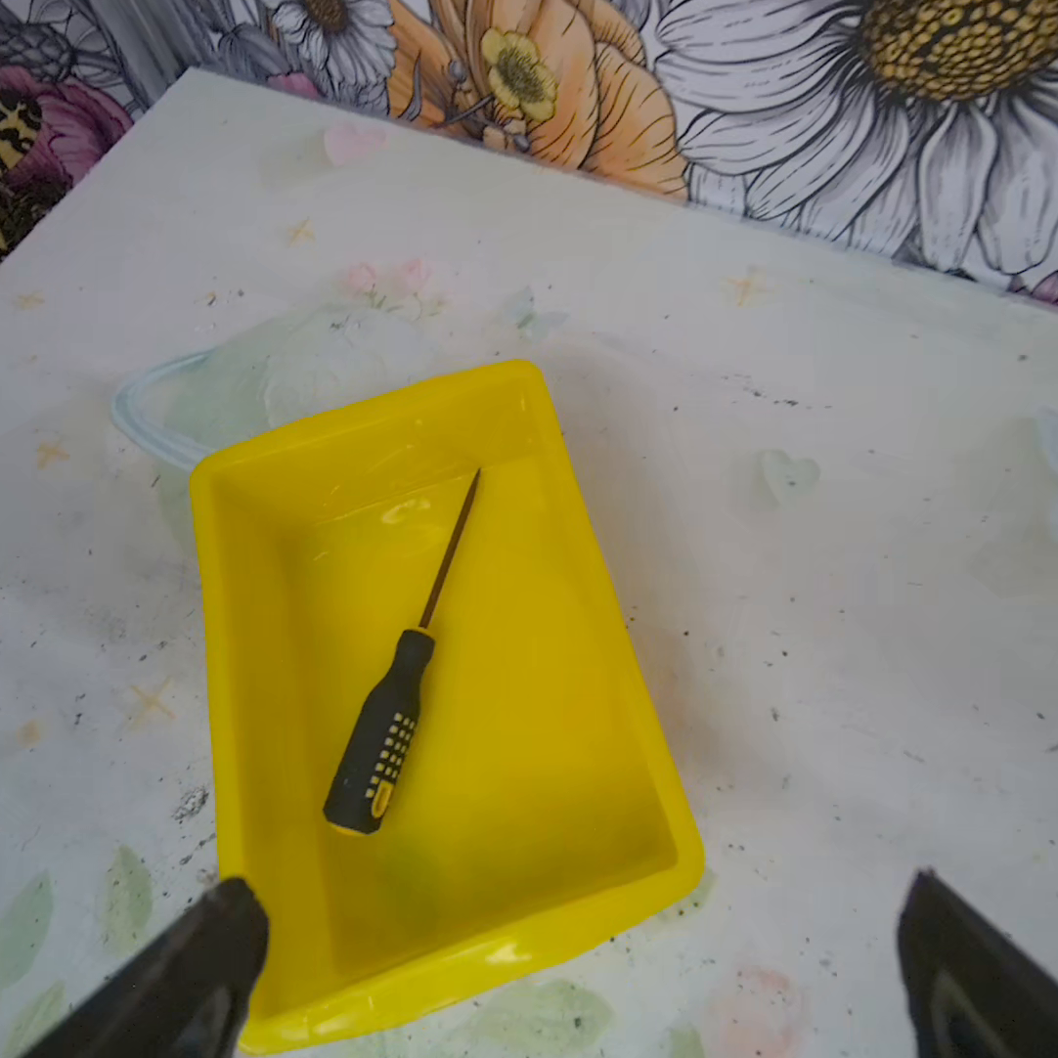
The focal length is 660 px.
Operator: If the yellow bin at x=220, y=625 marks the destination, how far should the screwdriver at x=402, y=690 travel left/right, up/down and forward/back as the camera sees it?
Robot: 7.3 centimetres left / 3.5 centimetres up / 3.3 centimetres back
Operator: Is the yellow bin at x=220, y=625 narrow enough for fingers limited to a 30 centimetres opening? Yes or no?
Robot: yes
